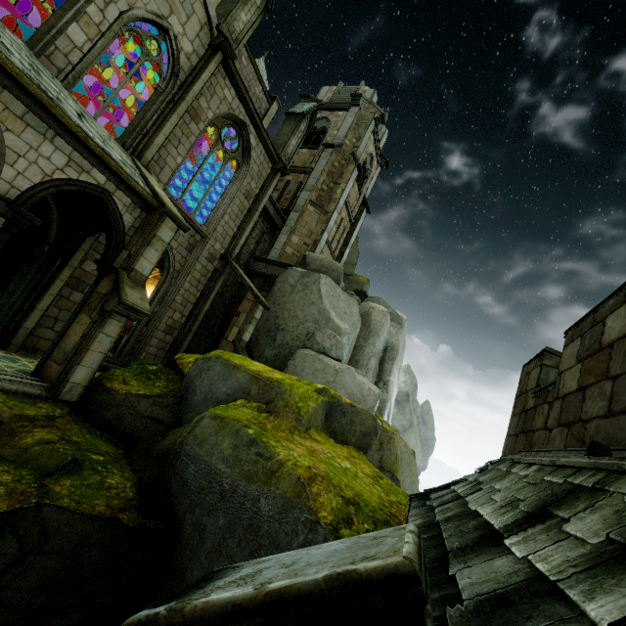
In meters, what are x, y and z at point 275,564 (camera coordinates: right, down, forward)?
(-0.22, 1.49, 1.86)

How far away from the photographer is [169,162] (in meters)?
12.1

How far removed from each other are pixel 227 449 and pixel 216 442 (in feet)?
1.03

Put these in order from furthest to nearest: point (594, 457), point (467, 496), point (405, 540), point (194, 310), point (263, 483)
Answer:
point (194, 310)
point (263, 483)
point (467, 496)
point (594, 457)
point (405, 540)

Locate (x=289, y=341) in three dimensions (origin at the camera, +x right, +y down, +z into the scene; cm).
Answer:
(-114, 138, 1493)

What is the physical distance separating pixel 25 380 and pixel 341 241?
20.3 metres

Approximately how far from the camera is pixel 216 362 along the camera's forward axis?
8508 millimetres

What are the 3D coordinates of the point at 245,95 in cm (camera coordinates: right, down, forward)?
(-304, -988, 1420)

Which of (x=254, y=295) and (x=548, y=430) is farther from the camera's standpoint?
(x=254, y=295)

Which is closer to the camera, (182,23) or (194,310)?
(182,23)

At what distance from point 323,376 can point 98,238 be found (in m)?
9.51

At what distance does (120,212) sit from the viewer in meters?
8.33

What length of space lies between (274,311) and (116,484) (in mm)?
10844

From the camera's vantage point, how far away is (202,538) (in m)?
4.95

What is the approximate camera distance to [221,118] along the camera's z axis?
14148 mm

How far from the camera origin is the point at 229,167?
17.5 m

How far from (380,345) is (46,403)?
55.9ft

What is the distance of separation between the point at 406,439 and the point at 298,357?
2224 inches

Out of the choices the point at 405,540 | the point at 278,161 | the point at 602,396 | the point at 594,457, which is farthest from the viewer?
the point at 278,161

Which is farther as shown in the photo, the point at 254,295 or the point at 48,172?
the point at 254,295

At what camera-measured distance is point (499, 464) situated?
486cm

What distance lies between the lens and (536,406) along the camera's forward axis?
5.05 meters

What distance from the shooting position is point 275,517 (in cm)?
425
